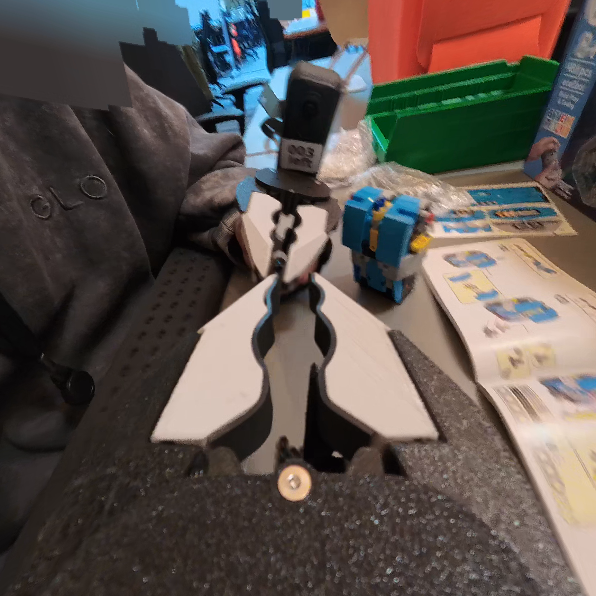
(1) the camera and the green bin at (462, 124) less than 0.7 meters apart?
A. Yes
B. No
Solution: A.
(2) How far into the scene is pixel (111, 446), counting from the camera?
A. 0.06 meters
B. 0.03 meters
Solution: A.
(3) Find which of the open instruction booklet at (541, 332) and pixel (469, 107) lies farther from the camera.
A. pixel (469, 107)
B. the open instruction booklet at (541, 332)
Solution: A.
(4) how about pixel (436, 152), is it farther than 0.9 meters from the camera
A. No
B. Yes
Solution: A.
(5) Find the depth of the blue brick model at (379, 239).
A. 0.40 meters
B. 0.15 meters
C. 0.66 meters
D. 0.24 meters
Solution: D.
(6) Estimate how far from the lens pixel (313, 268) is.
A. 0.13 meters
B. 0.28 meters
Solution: B.
